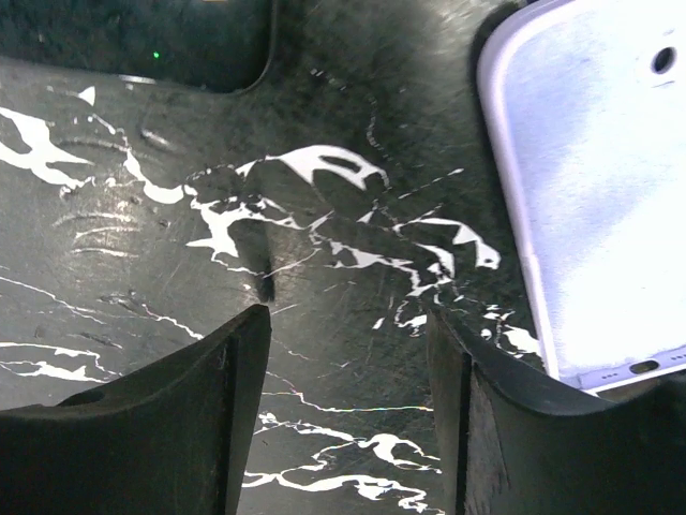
What depth does the camera see pixel (357, 482) at? In centimeters, please.
approximately 24.3 centimeters
Which of pixel (9, 28) or pixel (344, 459) is the shorter distance from the camera?
pixel (9, 28)
I need to know which is nearer the camera, pixel (108, 329) or pixel (241, 409).
pixel (241, 409)
Could you estimate how far pixel (25, 446) is from the camera? In centimeters, please.
approximately 4.8 centimeters
In this picture, how far from the camera is pixel (50, 306)? In centimeters, please.
approximately 15.2 centimeters
Not the pixel distance, the real one: how far is pixel (108, 329) from pixel (357, 482)? In centimeters, please.
approximately 15.2 centimeters
